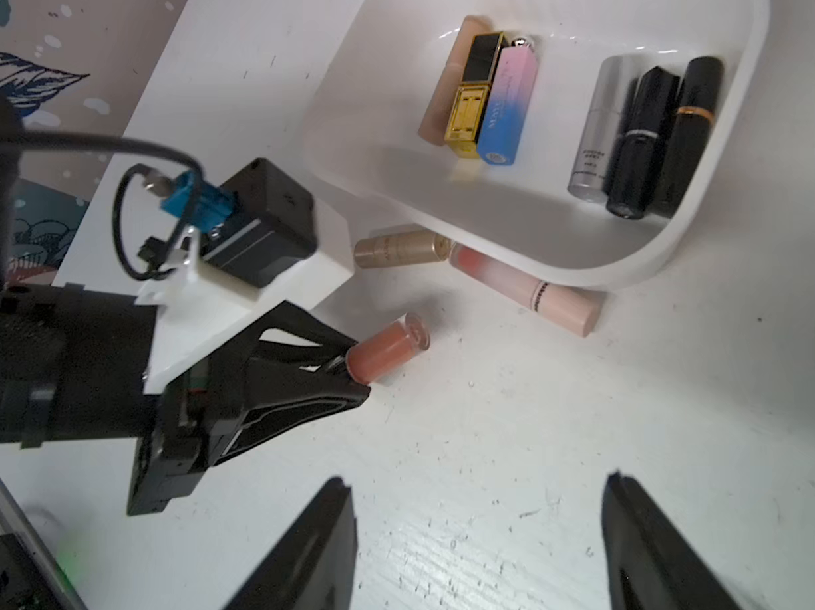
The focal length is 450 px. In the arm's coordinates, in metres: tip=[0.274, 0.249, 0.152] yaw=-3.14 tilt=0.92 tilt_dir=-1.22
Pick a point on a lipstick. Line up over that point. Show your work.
Lipstick: pixel (702, 80)
Going straight down, the gripper lands at: (600, 466)
Gap right in the picture ≈ 0.072 m
Gap up in the picture ≈ 0.173 m
Picture right, in the arm's axes = (cos(yaw), sin(yaw)) = (cos(-3.14), sin(-3.14)) = (-1.000, -0.002)
Picture up, in the arm's axes = (-sin(yaw), cos(yaw)) = (0.002, -1.000)
Move = gap right × picture right + gap up × picture up = 0.072 × (-1.000, -0.002) + 0.173 × (0.002, -1.000) = (-0.072, -0.173) m
Goal = tip + move = (0.274, 0.249) + (-0.072, -0.173) = (0.202, 0.076) m
Length of the move = √((-0.072)² + (-0.173)²) = 0.187 m
Lined up already (within 0.02 m)? 0.187 ≥ 0.02, so no
